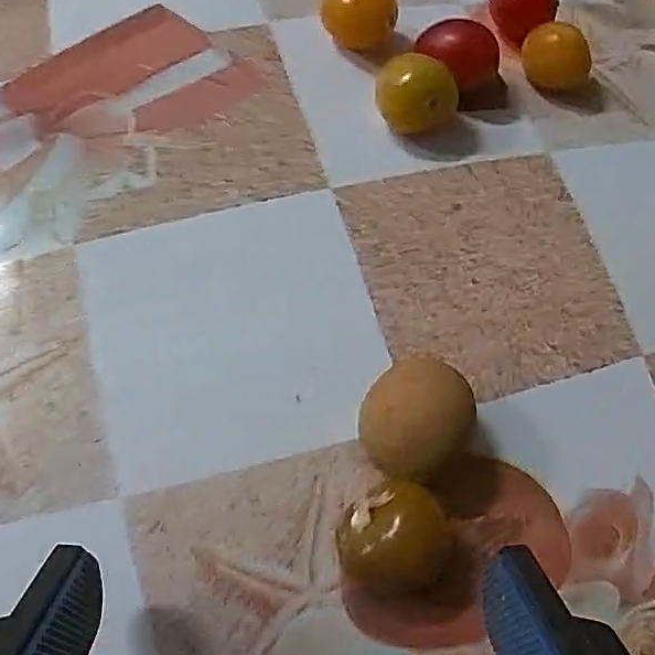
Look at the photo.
Q1. If you swept your gaze across the photo from one side edge to the other, which edge, left or right, should you start from to reach the red tomato at (459, 44) as early as possible?
A1. right

Q2. Suppose the image is cut down the middle and the two halves trade places. Would the red tomato at (459, 44) then sit in the right-hand half?
A2. no

Q3. If someone viewed this photo upside down, would the tan round fruit at (416, 417) look higher than the red tomato at (459, 44) to them?
A3. yes

